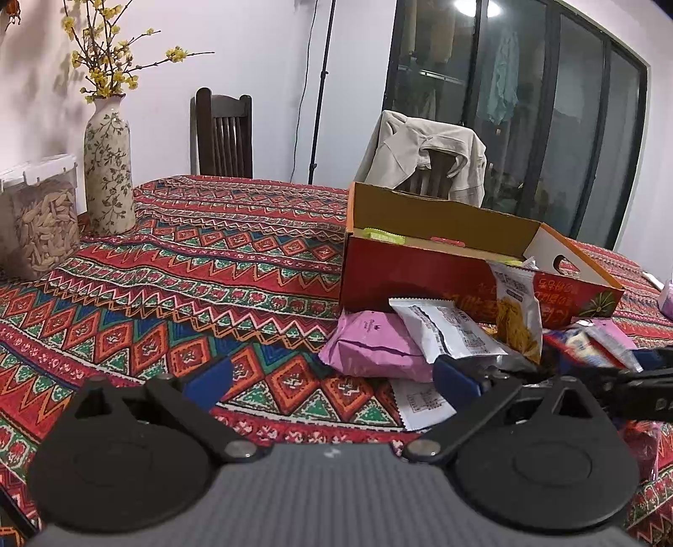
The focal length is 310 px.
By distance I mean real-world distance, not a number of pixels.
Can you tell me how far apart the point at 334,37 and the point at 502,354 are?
6.223ft

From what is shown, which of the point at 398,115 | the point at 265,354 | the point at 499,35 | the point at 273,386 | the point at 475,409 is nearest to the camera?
the point at 475,409

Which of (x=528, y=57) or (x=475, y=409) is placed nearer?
(x=475, y=409)

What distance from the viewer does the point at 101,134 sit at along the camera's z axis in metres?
0.283

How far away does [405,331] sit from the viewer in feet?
0.722

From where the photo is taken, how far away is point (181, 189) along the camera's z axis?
566 millimetres

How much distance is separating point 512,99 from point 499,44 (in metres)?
0.479

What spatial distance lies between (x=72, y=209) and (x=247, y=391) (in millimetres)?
321

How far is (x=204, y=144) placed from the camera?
0.745 metres

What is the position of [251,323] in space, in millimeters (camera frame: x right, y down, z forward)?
(-65, 34, 241)

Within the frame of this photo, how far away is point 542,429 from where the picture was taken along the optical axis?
56mm

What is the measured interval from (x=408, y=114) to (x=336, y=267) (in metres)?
1.968

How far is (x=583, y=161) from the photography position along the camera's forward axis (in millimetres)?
1753

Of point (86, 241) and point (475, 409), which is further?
point (86, 241)

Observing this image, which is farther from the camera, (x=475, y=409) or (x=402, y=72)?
(x=402, y=72)

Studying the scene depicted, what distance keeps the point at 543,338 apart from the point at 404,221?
0.297 metres

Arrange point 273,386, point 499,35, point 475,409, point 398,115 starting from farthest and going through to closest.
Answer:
1. point 499,35
2. point 398,115
3. point 273,386
4. point 475,409

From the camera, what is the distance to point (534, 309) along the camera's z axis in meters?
0.192

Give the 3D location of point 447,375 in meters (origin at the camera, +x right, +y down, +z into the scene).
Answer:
(0.046, 0.039, 0.117)

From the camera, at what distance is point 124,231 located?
0.364 m

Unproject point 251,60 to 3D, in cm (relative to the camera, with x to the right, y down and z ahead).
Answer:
(-31.0, -83.5, 95.6)

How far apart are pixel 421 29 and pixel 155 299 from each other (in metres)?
2.282

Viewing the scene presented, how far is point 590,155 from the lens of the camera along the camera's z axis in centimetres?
171.3
